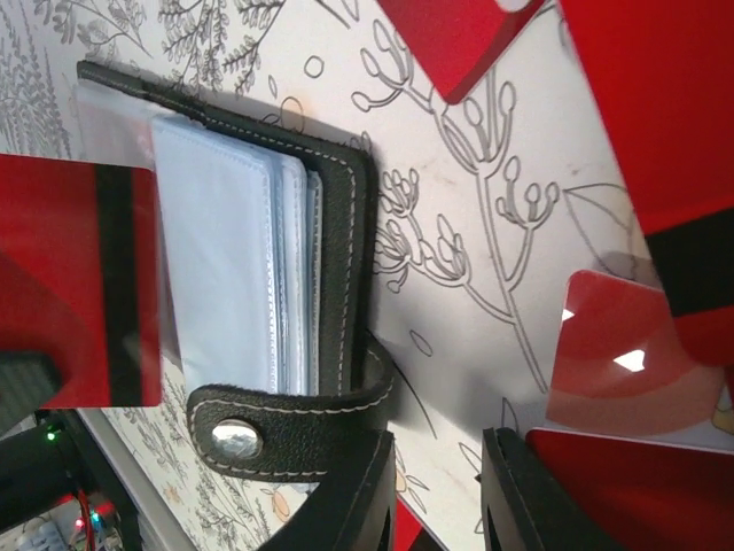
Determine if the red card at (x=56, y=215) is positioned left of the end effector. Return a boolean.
true
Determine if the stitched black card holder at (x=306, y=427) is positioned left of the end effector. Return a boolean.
true
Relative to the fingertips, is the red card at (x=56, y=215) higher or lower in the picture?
higher
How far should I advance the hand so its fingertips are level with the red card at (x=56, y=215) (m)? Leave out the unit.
0.070
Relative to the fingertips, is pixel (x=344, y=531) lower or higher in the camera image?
lower
